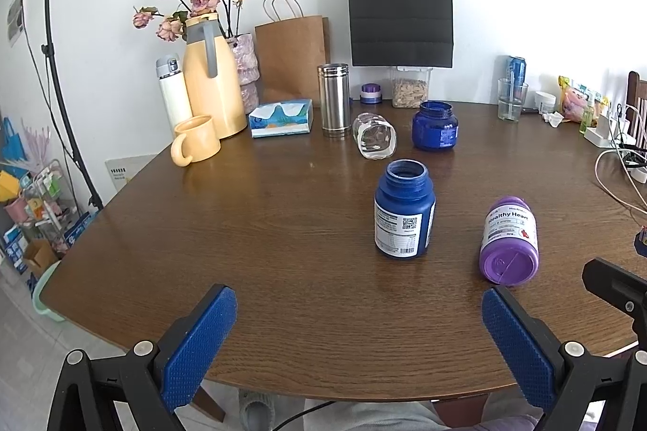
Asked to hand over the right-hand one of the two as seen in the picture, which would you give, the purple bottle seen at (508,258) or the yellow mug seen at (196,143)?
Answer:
the purple bottle
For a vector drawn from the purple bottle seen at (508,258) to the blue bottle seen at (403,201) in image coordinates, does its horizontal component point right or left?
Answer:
left
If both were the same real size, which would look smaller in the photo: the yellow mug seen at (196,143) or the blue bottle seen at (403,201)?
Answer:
the yellow mug
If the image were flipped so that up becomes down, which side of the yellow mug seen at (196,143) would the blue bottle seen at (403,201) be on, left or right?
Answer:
right
